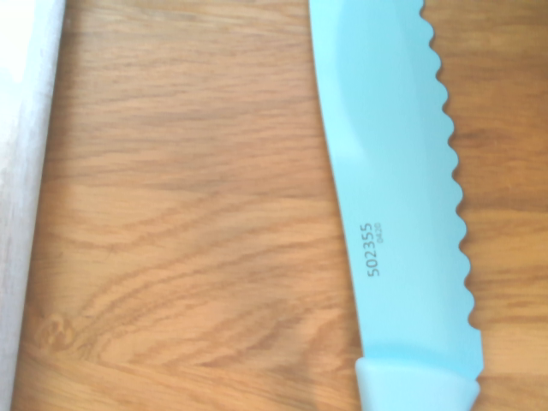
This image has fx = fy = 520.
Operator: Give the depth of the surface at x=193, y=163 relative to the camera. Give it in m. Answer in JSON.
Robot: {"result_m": 0.148}
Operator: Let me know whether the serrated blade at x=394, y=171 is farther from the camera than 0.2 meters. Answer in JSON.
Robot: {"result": false}
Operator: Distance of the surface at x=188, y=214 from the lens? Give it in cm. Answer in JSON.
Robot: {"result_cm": 14.7}
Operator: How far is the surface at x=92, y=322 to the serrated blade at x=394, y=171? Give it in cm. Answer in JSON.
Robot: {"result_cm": 9.3}
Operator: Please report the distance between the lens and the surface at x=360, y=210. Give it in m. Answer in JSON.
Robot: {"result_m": 0.144}
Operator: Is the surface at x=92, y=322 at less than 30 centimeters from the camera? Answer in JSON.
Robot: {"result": true}
